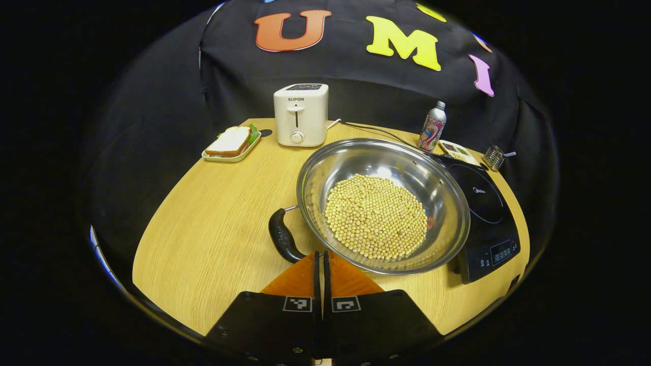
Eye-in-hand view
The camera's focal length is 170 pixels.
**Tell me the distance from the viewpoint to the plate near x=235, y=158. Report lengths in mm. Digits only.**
327

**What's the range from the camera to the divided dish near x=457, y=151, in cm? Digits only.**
43.6

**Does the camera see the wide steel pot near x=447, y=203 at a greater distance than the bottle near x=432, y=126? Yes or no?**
No

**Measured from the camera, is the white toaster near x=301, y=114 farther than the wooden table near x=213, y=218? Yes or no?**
Yes

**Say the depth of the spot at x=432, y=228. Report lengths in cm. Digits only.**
21.8

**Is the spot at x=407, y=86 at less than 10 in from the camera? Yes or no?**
No

